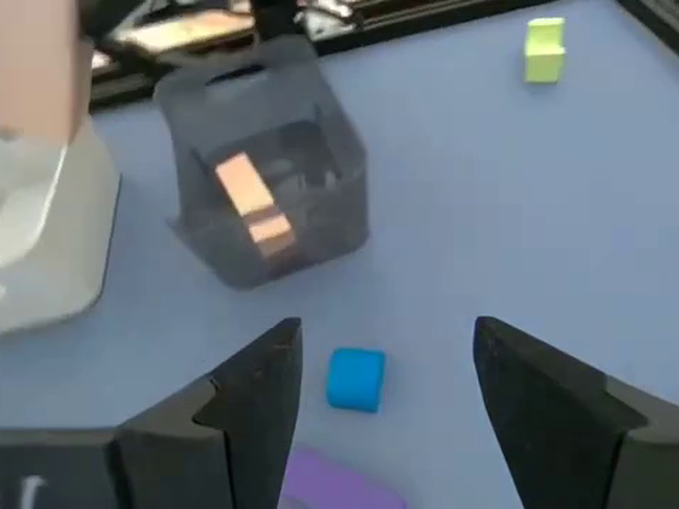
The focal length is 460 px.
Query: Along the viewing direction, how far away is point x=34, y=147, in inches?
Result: about 17.0 inches
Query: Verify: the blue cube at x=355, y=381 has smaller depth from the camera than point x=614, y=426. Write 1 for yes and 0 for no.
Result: 0
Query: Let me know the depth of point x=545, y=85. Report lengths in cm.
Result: about 42.4 centimeters
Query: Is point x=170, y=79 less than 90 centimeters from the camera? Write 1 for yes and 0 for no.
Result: 1
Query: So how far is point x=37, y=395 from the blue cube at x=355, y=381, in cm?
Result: about 23.0 centimeters
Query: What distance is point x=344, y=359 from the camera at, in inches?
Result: about 11.0 inches
